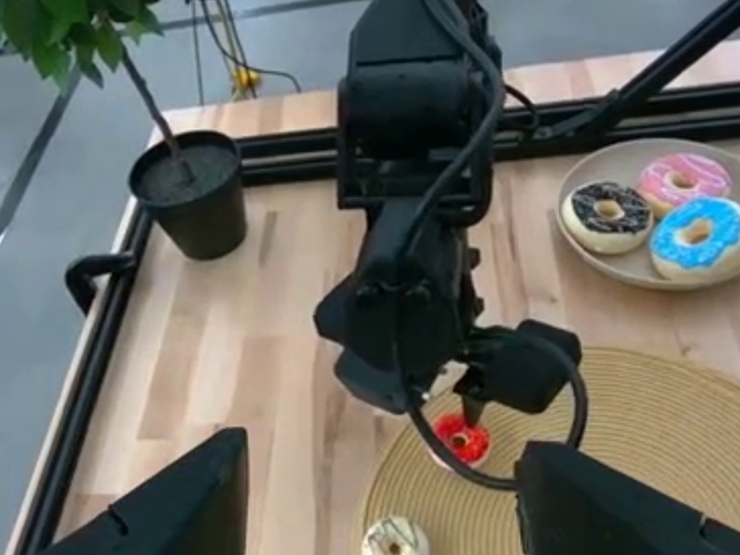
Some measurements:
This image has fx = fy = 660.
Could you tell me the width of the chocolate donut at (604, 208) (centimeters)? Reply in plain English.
The span of the chocolate donut at (604, 208) from edge to edge is 8.0 cm.

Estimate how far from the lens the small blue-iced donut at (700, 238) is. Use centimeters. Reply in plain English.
Measured from the camera, the small blue-iced donut at (700, 238) is 57.1 cm away.

